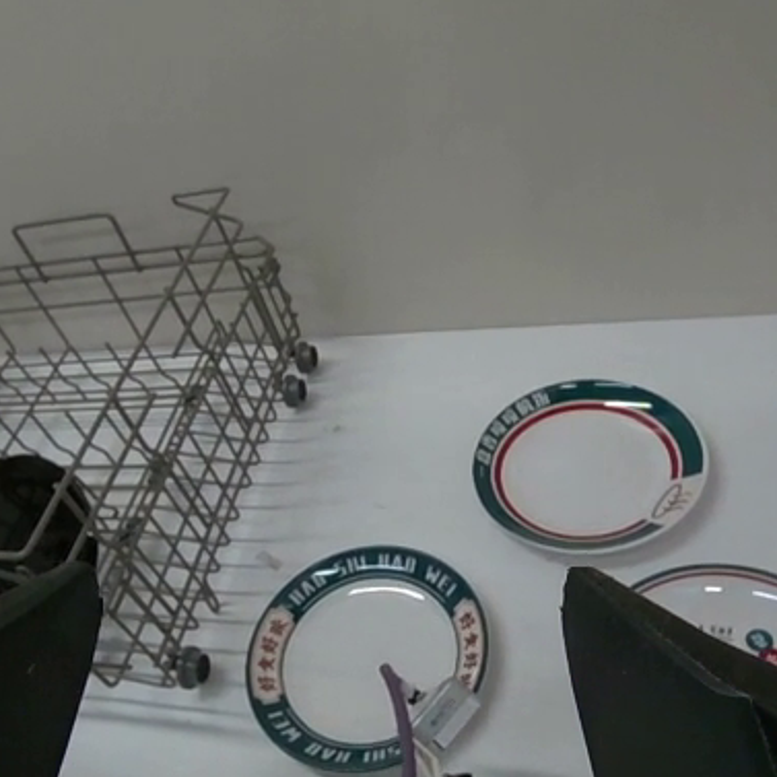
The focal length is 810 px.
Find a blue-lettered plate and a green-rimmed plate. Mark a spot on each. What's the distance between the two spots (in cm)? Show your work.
Blue-lettered plate: pixel (369, 606), depth: about 68.6 cm
Green-rimmed plate: pixel (590, 464), depth: about 71.9 cm
Gap in the image plane: about 23.1 cm
Depth gap = 71.9 - 68.6 = 3.3 cm
Total distance = sqrt(gap in the image plane^2 + depth gap^2) = sqrt(23.1^2 + 3.3^2) = 23.3 cm
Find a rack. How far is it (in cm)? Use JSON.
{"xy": [73, 369], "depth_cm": 101.5}
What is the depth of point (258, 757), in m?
0.632
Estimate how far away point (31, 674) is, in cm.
12.0
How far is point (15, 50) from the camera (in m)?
0.719
